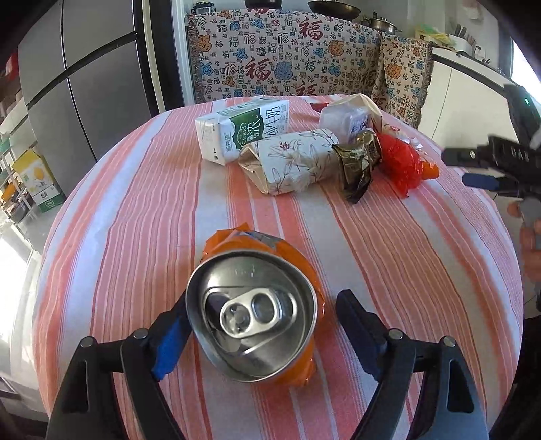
Length of the straight line joining the crushed orange can at (253, 314) and the red bag at (402, 162)? Use inches.
7.6 inches.
Length of the straight line joining the striped tablecloth at (135, 210) and the dark wrapper at (358, 165)? Use inches.
7.5 inches.
Length of the straight line joining the flowered carton at (298, 162) and the green milk carton at (243, 130)? Use inches.
2.8 inches.
Length of the straight line joining point (416, 254) and the patterned cloth at (287, 61)? Use inches.
38.5 inches.
Length of the straight line joining point (173, 295) and point (102, 158)? Use inches.
10.8 inches.
Length of the straight line joining point (161, 106) and point (292, 373)? Use inches.
39.4 inches.
Give an estimate of the distance between point (324, 258) and point (382, 268). Use inches.
1.6 inches.
